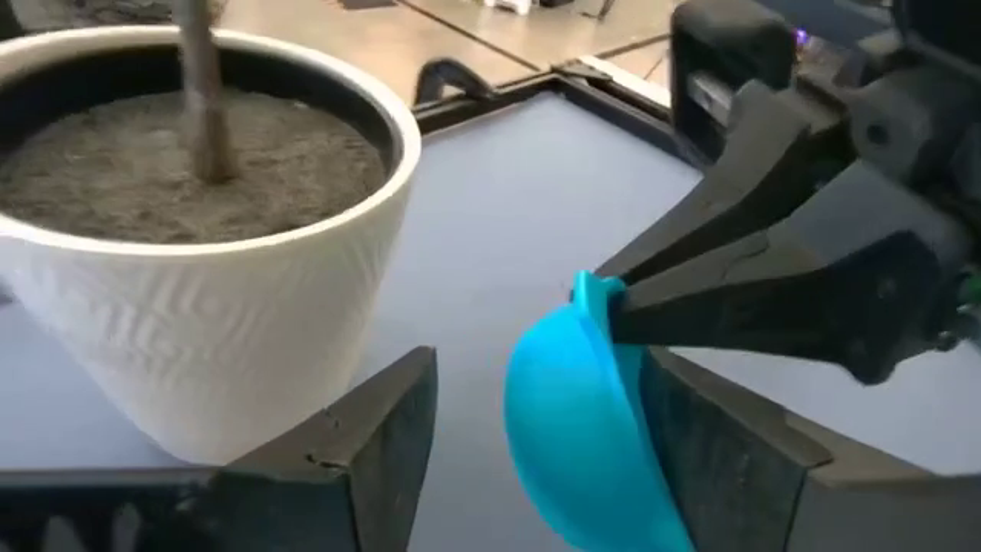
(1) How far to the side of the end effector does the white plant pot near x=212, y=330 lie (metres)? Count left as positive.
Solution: +0.085
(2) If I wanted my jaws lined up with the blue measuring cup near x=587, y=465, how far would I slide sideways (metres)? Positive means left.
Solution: -0.009
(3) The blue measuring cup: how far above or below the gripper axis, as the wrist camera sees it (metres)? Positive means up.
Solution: -0.017
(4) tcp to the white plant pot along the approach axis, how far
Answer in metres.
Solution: 0.021
